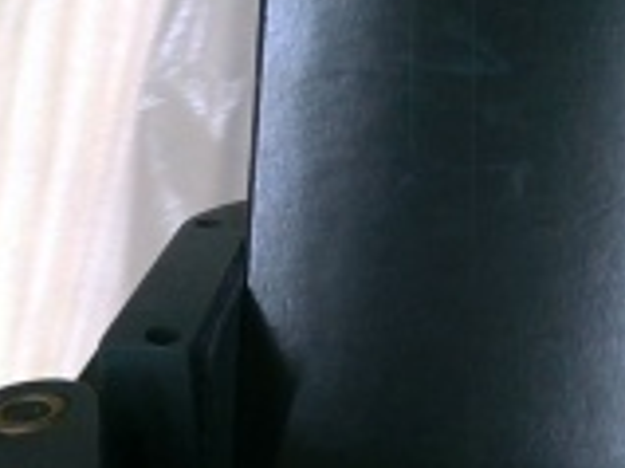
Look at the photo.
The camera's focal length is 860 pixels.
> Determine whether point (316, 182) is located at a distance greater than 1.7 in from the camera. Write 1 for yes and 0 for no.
1
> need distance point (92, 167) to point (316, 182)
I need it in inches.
7.3 in
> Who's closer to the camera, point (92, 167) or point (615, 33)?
point (615, 33)
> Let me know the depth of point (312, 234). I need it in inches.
3.6 in
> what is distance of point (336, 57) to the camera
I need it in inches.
3.8 in
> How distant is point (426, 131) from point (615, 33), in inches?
0.9 in
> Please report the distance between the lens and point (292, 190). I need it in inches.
3.7 in
